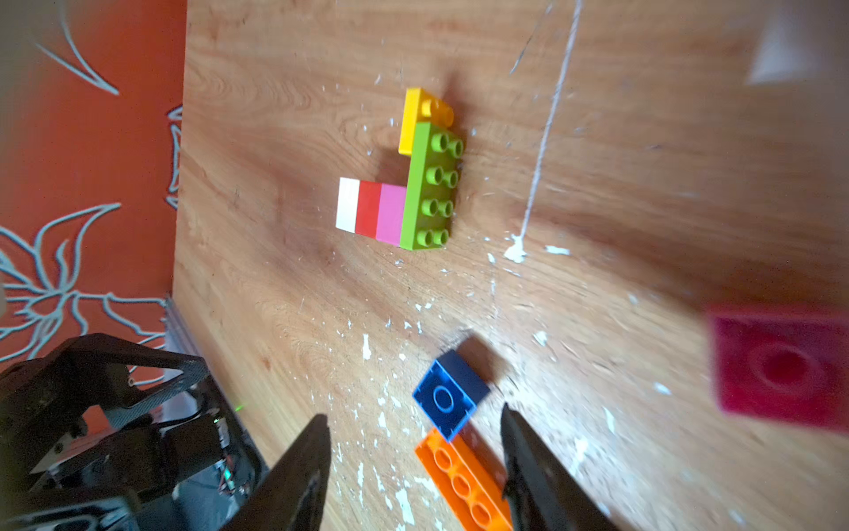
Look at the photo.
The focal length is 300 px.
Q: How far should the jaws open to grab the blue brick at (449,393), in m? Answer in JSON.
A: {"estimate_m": 0.04}
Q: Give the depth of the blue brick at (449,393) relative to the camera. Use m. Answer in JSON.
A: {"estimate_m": 0.17}
